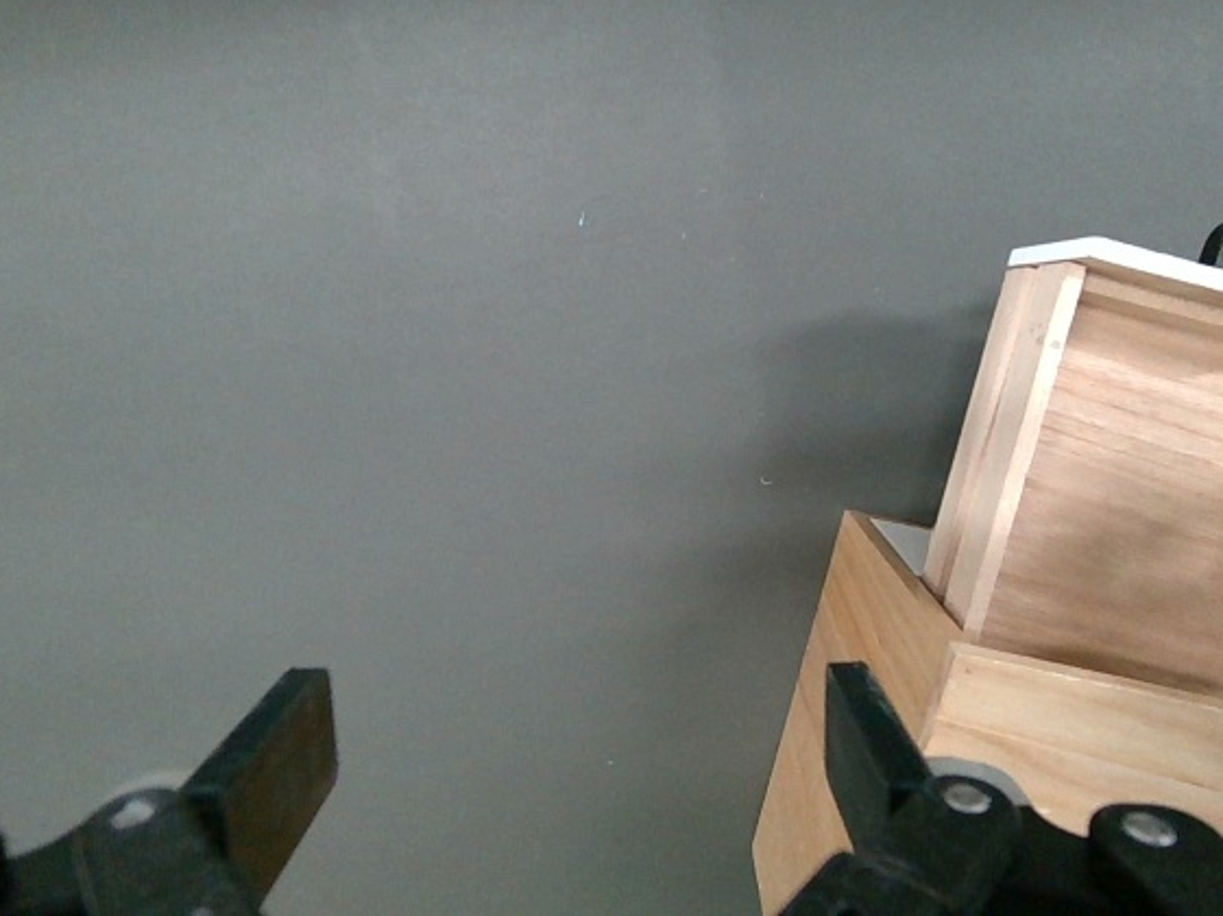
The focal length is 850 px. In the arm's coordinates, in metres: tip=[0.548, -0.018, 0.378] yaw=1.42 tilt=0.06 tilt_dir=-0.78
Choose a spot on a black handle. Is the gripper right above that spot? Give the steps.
Black handle: at (1219, 240)
Going straight down, the gripper lands at: (642, 416)
Gap right in the picture ≈ 0.279 m
Gap up in the picture ≈ 0.101 m
Picture right, in the arm's axes = (cos(yaw), sin(yaw)) = (cos(1.42), sin(1.42)) = (0.150, 0.989)
Picture up, in the arm's axes = (-sin(yaw), cos(yaw)) = (-0.989, 0.150)
Move = gap right × picture right + gap up × picture up = 0.279 × (0.150, 0.989) + 0.101 × (-0.989, 0.150) = (-0.058, 0.291) m
New position = tip + move = (0.548, -0.018) + (-0.058, 0.291) = (0.490, 0.273) m
Distance to move = √((-0.058)² + 0.291²) = 0.297 m
Lined up (within 0.02 m)? 0.297 ≥ 0.02, so no
